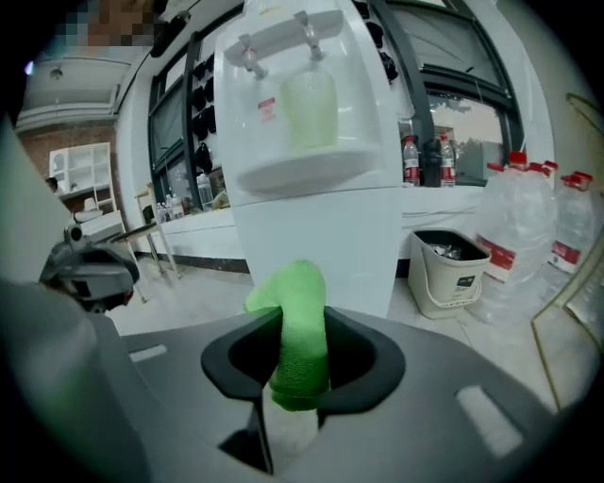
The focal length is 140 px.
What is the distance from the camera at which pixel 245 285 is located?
2.252 ft

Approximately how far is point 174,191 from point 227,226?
1.363m

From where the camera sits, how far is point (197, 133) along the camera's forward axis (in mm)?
877

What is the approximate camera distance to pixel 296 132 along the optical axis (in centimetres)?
17.9

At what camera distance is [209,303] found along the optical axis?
566 mm

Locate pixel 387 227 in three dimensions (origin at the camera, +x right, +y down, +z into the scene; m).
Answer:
(0.124, -0.016, 0.193)

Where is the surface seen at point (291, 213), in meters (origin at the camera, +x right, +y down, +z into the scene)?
(-0.020, -0.040, 0.225)

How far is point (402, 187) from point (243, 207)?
258 millimetres

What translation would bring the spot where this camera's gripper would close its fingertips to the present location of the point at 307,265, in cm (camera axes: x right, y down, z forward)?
(1.0, -3.2, 0.1)

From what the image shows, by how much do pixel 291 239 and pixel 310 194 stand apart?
8.1 cm

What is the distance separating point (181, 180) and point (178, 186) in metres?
0.104

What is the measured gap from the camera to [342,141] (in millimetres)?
161

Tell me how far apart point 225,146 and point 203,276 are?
0.886 m

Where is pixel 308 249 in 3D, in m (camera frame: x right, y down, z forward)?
(0.008, 0.019, 0.241)

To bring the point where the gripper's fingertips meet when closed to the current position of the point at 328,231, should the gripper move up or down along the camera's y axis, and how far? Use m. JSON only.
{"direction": "up", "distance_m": 0.064}

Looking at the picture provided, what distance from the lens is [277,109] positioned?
0.192 metres

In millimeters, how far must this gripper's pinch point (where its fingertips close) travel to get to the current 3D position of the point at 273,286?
23

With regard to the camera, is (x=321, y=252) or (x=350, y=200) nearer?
(x=350, y=200)

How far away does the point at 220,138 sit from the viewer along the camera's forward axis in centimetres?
20.7

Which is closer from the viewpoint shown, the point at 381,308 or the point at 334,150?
the point at 334,150

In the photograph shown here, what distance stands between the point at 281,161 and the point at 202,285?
86.7 cm

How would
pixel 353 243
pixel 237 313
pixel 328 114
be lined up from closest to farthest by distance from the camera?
pixel 328 114, pixel 353 243, pixel 237 313

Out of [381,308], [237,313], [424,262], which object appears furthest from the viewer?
[237,313]

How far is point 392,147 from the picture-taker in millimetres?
155

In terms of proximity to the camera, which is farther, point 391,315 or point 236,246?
point 236,246

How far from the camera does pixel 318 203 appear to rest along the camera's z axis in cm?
20.7

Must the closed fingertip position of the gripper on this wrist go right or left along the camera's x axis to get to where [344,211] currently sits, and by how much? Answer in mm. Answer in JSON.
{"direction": "right", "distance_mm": 68}
